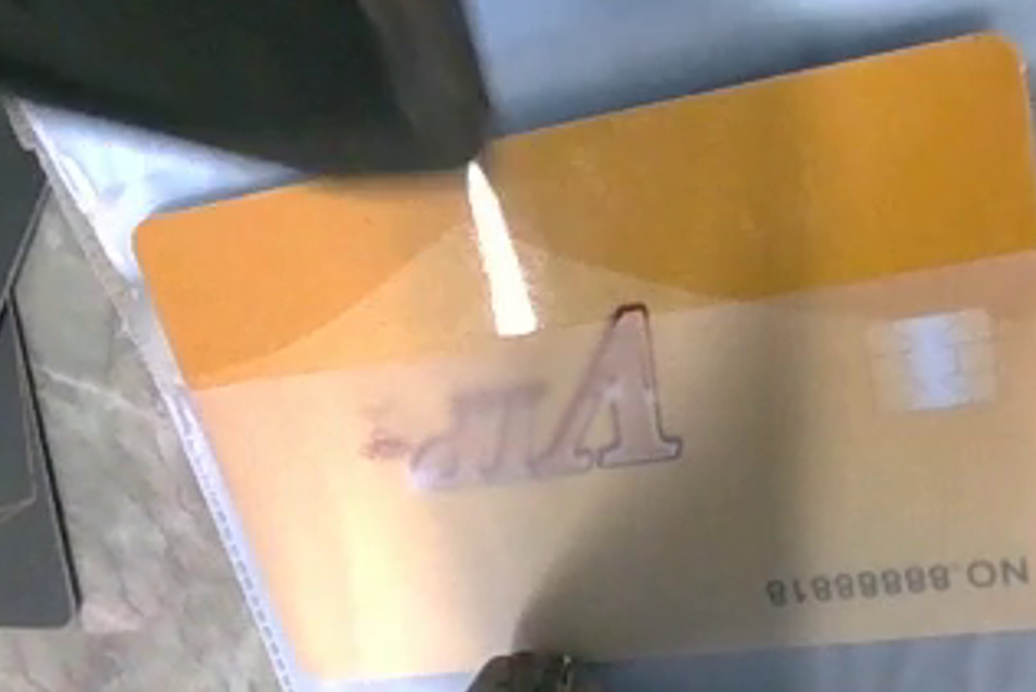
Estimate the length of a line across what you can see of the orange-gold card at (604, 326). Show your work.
Actual span ~ 5.3 cm
Edges: (574, 122), (653, 654)
Apparent span = sqrt((653 - 574)**2 + (654 - 122)**2) = 538 px
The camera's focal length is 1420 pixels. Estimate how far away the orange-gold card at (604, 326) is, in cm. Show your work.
Distance = focal length * actual span / apparent span = 1420 * 5.3 / 538 = 14.0 cm
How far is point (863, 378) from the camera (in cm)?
12.8
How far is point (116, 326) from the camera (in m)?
0.158
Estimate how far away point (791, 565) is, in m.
0.138
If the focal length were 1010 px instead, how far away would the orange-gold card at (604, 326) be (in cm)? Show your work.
Distance = focal length * actual span / apparent span = 1010 * 5.3 / 538 = 9.9 cm
